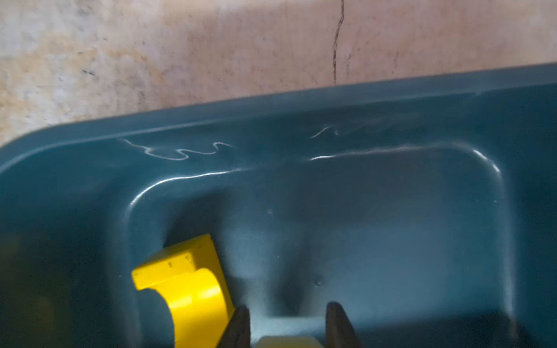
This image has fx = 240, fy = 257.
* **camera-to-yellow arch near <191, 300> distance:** 4.4 inches
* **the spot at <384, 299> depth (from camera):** 5.4 inches
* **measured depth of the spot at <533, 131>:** 4.2 inches
